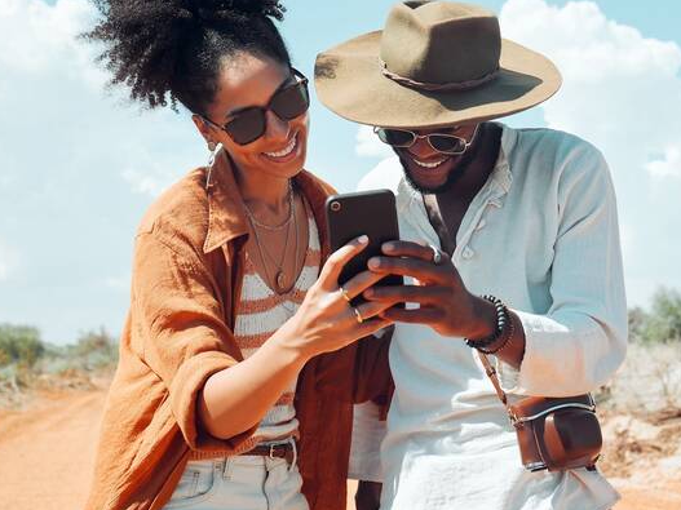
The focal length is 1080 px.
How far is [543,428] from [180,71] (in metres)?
1.44

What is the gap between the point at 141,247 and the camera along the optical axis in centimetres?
280

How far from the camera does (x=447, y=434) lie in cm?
270

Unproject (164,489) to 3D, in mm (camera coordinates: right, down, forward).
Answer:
(-455, 609, 2799)

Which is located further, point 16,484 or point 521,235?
point 16,484

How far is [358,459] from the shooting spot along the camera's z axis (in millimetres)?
3214

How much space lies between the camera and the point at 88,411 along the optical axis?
14.8 meters

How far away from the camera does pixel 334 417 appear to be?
313 cm

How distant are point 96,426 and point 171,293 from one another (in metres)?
11.2

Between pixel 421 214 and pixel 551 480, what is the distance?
760 mm

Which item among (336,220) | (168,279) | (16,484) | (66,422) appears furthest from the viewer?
(66,422)

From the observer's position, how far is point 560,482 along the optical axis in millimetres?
2620

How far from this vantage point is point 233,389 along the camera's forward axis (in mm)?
2440

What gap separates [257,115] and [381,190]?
72 cm

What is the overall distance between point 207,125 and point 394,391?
92cm

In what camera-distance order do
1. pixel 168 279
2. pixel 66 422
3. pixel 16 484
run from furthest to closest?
1. pixel 66 422
2. pixel 16 484
3. pixel 168 279

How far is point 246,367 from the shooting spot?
2.43 metres

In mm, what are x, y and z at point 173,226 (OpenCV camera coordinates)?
(-435, -74, 2818)

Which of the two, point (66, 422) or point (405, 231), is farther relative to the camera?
point (66, 422)

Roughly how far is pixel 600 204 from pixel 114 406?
4.52ft

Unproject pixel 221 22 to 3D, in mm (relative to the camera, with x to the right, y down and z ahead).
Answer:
(-342, -669, 3100)

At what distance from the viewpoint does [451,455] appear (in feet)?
8.76

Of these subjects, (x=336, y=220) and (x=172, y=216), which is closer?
(x=336, y=220)
